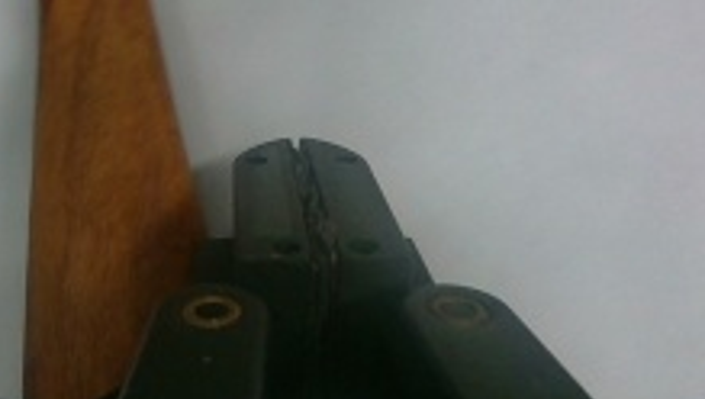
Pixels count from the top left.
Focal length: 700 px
**What depth does the camera see the surface at (40, 162) at?
1. 133 mm
2. 33 mm
3. 83 mm
4. 52 mm**
3.

**Now determine: the surface at (272, 268) or the surface at (432, 178), which is farther from the camera?
1. the surface at (432, 178)
2. the surface at (272, 268)**
1.

**How far does the surface at (600, 316) sit from the surface at (397, 358)?
1. 27 mm
2. 57 mm**
2.

**Compute the depth of the surface at (397, 358) in camera coordinates.
1. 71 mm
2. 125 mm
3. 388 mm
4. 220 mm**
1.

**Camera-to-surface at (342, 172) range?
1. 91 mm
2. 153 mm**
1.

